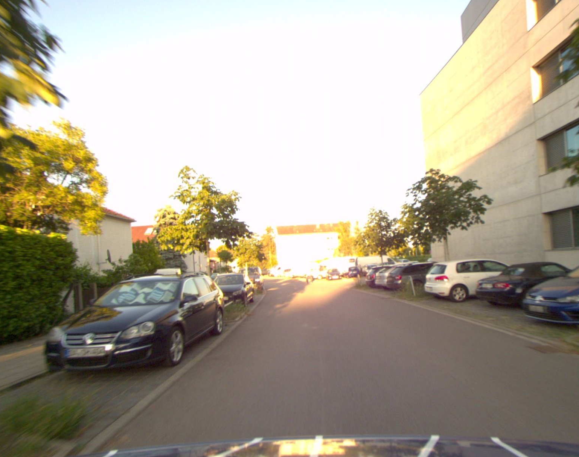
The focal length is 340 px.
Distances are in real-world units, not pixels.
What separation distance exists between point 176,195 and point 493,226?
683 inches

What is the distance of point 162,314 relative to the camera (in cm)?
566

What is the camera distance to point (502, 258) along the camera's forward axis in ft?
60.0

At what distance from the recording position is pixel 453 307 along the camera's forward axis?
35.8 feet

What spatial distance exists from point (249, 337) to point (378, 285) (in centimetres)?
1245

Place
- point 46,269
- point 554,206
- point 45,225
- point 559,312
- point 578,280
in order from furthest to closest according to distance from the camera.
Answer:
point 554,206 > point 45,225 > point 46,269 > point 578,280 > point 559,312

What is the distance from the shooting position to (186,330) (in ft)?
19.5

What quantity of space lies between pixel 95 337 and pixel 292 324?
576 cm

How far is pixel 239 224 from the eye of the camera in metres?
11.2

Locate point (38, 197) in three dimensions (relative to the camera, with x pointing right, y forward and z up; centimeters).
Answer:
(-753, 1136, 86)

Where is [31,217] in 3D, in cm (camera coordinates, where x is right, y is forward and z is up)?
(-755, 1102, 23)

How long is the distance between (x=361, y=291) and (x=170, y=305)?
15.8m

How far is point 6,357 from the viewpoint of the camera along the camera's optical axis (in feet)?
24.2

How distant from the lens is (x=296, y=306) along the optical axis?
47.1 ft

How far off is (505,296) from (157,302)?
27.8 ft

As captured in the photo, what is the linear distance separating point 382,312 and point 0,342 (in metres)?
9.88

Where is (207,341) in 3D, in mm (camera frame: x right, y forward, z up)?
(-1865, 7966, -2653)

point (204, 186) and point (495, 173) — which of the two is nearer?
point (204, 186)

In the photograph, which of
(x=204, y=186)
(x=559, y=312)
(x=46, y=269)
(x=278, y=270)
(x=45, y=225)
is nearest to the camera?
(x=559, y=312)

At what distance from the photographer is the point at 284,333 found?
8452 millimetres

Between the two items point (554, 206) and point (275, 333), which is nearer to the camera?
point (275, 333)

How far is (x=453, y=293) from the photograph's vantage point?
36.8 ft
